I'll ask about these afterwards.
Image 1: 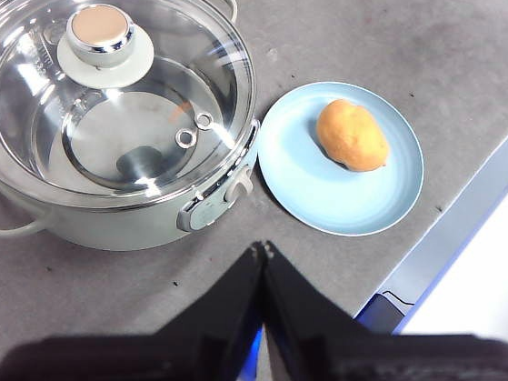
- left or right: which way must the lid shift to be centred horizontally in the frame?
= right
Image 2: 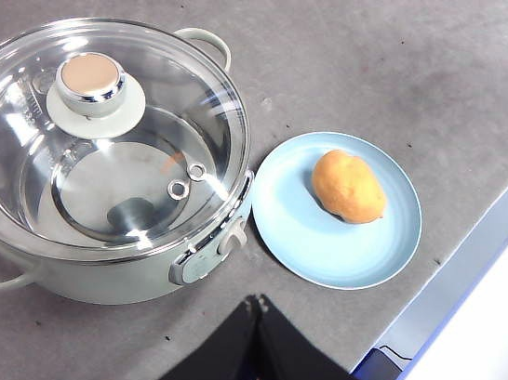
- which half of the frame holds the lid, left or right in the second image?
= left
